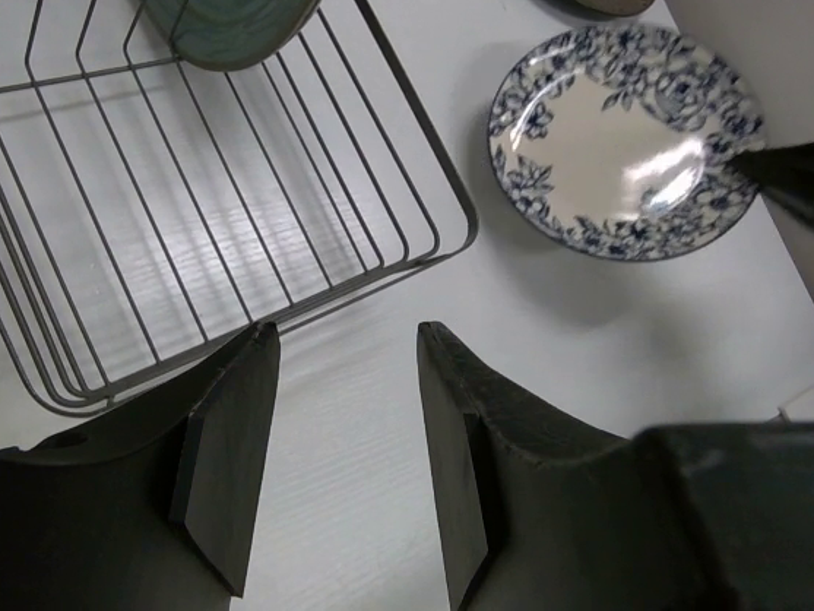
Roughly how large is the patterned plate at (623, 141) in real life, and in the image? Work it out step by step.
Physical span ~ 21.9 cm
Edge pixels: (488, 142), (763, 142)
Apparent span = 763 - 488 = 275 px
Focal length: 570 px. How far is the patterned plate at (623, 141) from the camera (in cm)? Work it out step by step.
Depth = focal length * physical span / apparent span = 570 * 21.9 / 275 = 45.4 cm
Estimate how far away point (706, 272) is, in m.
0.582
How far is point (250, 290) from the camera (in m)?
0.386
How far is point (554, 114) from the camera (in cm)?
48.0
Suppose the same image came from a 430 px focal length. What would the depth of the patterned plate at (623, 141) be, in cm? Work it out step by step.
Depth = focal length * physical span / apparent span = 430 * 21.9 / 275 = 34.2 cm
